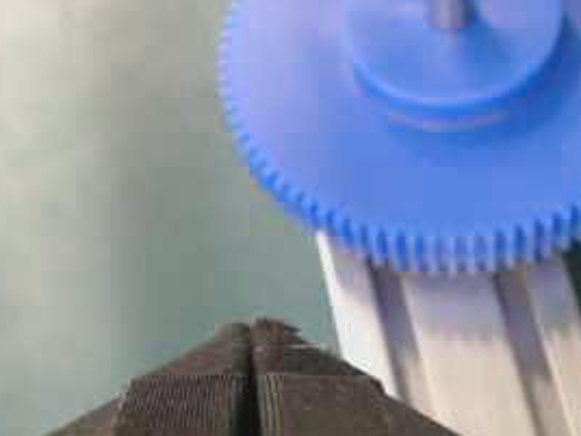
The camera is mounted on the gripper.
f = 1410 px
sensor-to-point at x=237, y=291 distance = 15 inches
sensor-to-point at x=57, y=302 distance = 15 inches
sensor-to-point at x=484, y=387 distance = 13 inches
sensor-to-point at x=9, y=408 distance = 15 inches
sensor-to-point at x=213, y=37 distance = 17 inches
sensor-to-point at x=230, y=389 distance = 5 inches
